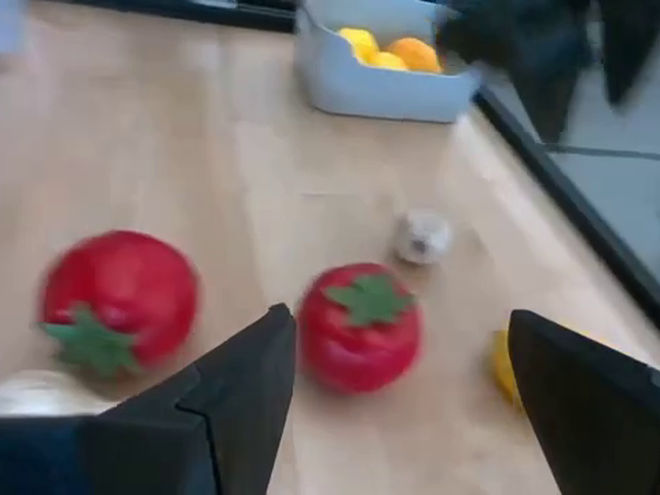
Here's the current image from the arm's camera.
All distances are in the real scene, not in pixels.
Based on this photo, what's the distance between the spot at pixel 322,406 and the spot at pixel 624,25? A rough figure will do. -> It comes to 0.27 metres.
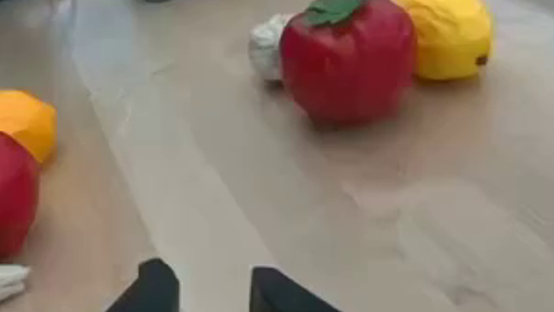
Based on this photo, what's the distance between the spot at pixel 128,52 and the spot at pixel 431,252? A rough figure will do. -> It comes to 0.30 metres.
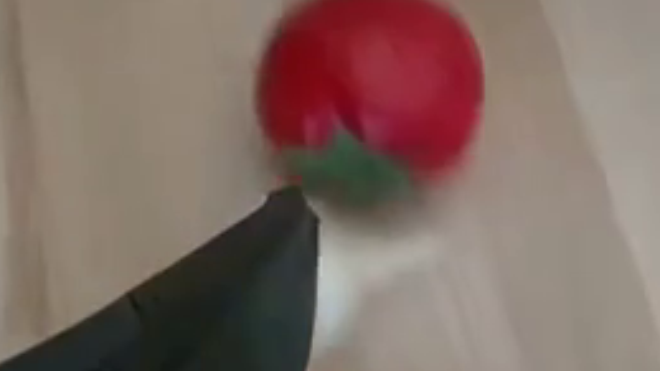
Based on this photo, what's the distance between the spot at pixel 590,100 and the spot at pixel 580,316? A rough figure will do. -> It comes to 0.08 metres.
